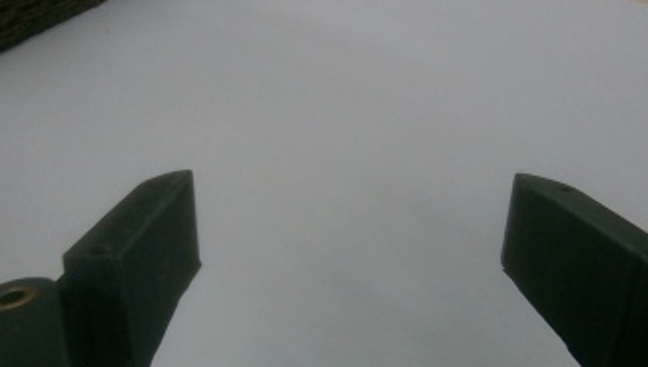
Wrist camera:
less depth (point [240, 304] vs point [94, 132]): point [240, 304]
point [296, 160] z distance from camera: 25.7cm
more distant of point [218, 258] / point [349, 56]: point [349, 56]
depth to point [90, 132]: 27.7cm
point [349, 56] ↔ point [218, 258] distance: 17.7cm
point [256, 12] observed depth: 35.6cm
